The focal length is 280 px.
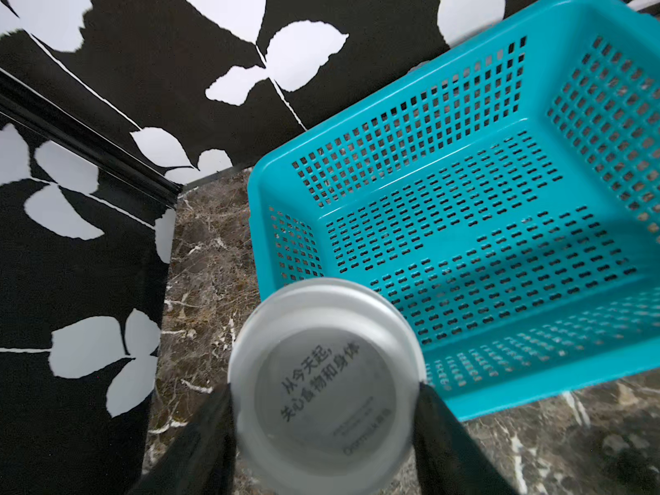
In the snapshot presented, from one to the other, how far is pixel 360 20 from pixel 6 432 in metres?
0.56

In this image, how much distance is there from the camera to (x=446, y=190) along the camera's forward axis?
1.061ft

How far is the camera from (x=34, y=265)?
33.2 centimetres

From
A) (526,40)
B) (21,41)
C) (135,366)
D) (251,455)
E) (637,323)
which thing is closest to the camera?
(251,455)

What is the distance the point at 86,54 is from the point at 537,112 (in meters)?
0.51

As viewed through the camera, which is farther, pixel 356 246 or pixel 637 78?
pixel 356 246

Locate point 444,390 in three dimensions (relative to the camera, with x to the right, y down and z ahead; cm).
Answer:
(7.7, 9.1, 19.1)

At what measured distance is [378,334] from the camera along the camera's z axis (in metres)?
0.09

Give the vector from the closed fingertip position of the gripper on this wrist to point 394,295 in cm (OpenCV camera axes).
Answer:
(7.2, 0.1, 21.2)

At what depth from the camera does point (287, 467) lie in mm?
90

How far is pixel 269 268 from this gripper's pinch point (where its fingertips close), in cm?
16.9

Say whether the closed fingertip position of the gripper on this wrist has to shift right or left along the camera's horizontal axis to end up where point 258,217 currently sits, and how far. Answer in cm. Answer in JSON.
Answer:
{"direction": "left", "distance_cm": 7.1}

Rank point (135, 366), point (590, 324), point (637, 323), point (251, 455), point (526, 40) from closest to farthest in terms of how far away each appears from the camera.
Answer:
point (251, 455), point (637, 323), point (590, 324), point (526, 40), point (135, 366)

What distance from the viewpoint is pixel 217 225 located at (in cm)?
43.9

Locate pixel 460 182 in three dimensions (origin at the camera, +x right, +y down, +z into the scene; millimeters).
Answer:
(150, -70, 320)

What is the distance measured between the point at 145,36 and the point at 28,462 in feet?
1.49

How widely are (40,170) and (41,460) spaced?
0.32 metres

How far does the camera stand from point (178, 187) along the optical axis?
52.9 centimetres

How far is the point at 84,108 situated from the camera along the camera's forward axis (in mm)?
370

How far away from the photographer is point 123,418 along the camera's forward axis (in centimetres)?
39.0

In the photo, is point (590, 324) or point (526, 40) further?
point (526, 40)

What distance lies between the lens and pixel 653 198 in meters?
0.23

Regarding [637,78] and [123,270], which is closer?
[637,78]

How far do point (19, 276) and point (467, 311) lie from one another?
50.1 centimetres

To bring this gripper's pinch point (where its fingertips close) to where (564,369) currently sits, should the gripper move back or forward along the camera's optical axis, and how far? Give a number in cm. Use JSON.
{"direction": "forward", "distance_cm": 6.7}

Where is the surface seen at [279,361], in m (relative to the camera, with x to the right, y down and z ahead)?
(-0.017, 0.035, 0.092)

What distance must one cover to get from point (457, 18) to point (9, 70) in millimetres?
535
